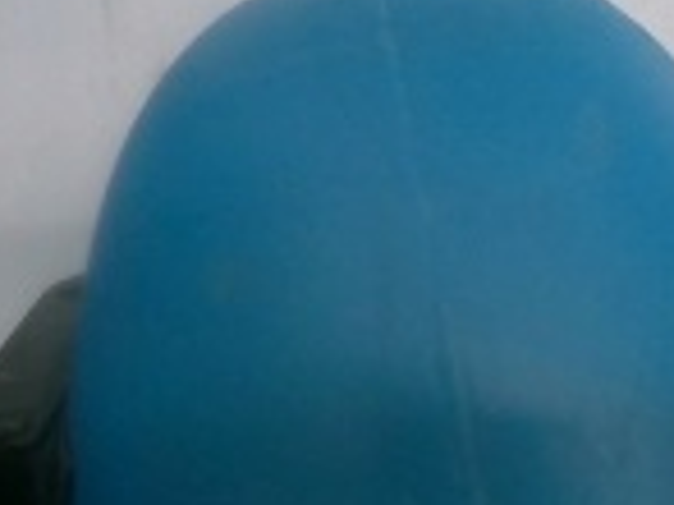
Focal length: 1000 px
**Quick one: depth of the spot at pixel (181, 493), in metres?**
0.071m or so.

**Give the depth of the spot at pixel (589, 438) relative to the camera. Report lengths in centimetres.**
That's 6.8cm.

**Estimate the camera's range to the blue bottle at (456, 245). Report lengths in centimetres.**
Roughly 7.5cm.

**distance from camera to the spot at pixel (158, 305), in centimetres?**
Maybe 7.8cm.

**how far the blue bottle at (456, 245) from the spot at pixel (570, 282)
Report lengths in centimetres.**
I get 0.9cm.

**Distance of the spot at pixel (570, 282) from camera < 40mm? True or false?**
false

